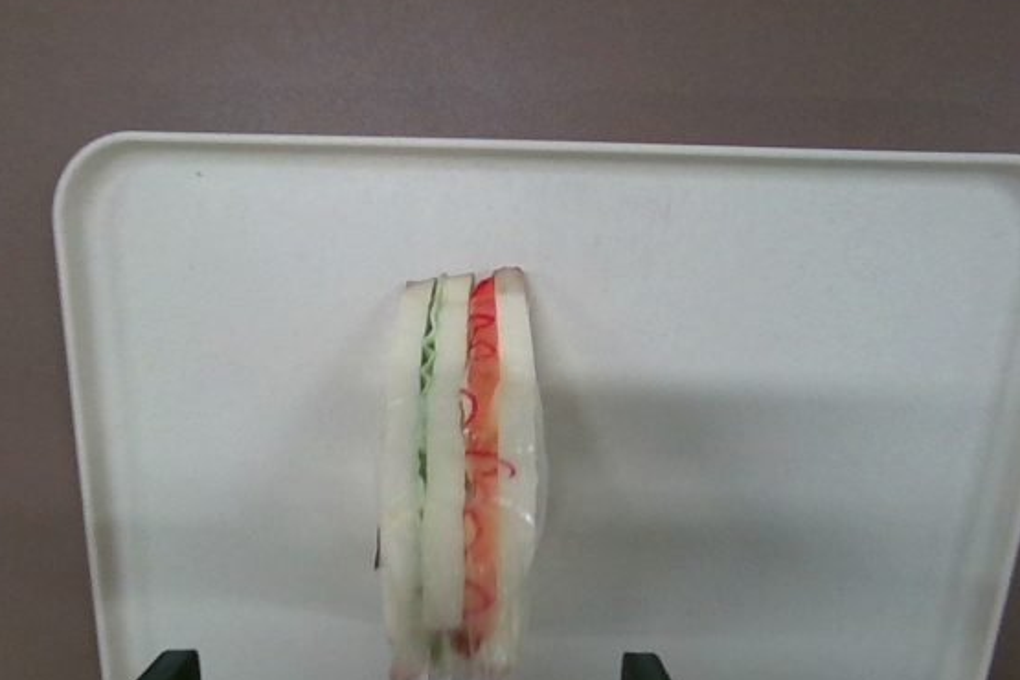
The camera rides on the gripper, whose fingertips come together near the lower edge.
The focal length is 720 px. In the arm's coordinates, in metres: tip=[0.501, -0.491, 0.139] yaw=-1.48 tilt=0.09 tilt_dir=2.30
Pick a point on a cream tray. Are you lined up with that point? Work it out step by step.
Cream tray: pixel (759, 351)
Where the gripper would land: (435, 591)
Offset right in the image: about 0.117 m
Offset up in the image: about 0.057 m
Image right, in the arm's axes = (cos(yaw), sin(yaw)) = (cos(-1.48), sin(-1.48)) = (0.091, -0.996)
Image up, in the arm's axes = (-sin(yaw), cos(yaw)) = (0.996, 0.091)
Move = offset right * image right + offset up * image up = 0.117 * (0.091, -0.996) + 0.057 * (0.996, 0.091) = (0.067, -0.111) m
Goal = tip + move = (0.501, -0.491) + (0.067, -0.111) = (0.568, -0.602) m
Length of the move = sqrt(0.067^2 + (-0.111)^2) = 0.130 m
Lined up (within 0.02 m)? 0.130 >= 0.02, so no
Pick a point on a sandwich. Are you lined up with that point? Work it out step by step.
Sandwich: pixel (460, 480)
Where the gripper would land: (435, 591)
Offset right in the image: about 0.007 m
Offset up in the image: about 0.028 m
Image right, in the arm's axes = (cos(yaw), sin(yaw)) = (cos(-1.48), sin(-1.48)) = (0.091, -0.996)
Image up, in the arm's axes = (-sin(yaw), cos(yaw)) = (0.996, 0.091)
Move = offset right * image right + offset up * image up = 0.007 * (0.091, -0.996) + 0.028 * (0.996, 0.091) = (0.029, -0.004) m
Goal = tip + move = (0.501, -0.491) + (0.029, -0.004) = (0.530, -0.495) m
Length of the move = sqrt(0.029^2 + (-0.004)^2) = 0.029 m
Lined up (within 0.02 m)? 0.029 >= 0.02, so no
